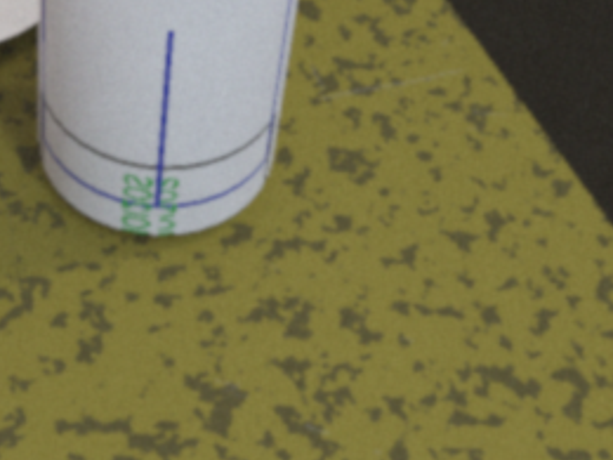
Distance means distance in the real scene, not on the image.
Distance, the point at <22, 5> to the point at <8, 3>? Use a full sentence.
The point at <22, 5> and the point at <8, 3> are 0.5cm apart.
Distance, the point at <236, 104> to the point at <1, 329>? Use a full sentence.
As the crow flies, the point at <236, 104> to the point at <1, 329> is 8.5cm.
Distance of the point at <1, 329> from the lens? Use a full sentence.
The distance between the camera and the point at <1, 329> comes out to 44.7cm.
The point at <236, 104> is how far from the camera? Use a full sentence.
Seen from the camera, the point at <236, 104> lies at a depth of 43.3cm.
